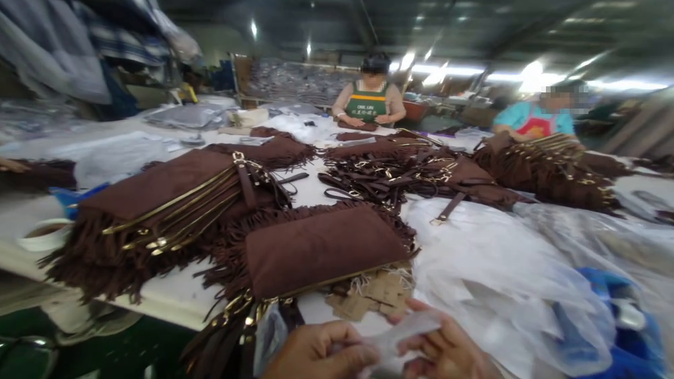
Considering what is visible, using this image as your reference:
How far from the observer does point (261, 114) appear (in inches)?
53.44

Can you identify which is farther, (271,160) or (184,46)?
(184,46)

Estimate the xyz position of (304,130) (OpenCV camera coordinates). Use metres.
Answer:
(-0.179, -0.426, 1.112)

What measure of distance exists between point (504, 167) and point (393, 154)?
41.6 centimetres

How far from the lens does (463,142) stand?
135.6 cm

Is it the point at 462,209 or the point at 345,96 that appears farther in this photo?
the point at 345,96

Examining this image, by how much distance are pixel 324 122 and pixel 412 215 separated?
3.366 ft

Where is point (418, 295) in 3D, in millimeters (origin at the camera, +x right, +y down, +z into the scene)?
(144, 248, 404)

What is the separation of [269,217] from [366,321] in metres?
0.302

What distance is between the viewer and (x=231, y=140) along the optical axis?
104.1 cm

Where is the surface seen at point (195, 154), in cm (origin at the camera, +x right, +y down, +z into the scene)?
(-37.8, -12.5, 53.5)

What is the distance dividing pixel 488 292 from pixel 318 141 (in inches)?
42.98

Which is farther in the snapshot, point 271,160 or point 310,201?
point 271,160

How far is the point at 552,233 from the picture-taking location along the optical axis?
51.3 centimetres

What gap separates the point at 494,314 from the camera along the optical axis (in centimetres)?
40.3

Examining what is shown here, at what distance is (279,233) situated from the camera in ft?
1.337

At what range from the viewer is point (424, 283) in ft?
1.377

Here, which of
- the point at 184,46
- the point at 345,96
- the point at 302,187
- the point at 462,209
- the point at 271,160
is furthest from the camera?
the point at 345,96

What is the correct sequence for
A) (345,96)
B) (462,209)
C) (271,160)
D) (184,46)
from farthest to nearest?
(345,96) > (184,46) > (271,160) > (462,209)

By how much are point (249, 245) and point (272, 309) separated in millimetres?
131

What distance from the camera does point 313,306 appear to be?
371mm

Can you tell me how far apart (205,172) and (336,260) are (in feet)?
1.285

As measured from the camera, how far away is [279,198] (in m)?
0.589
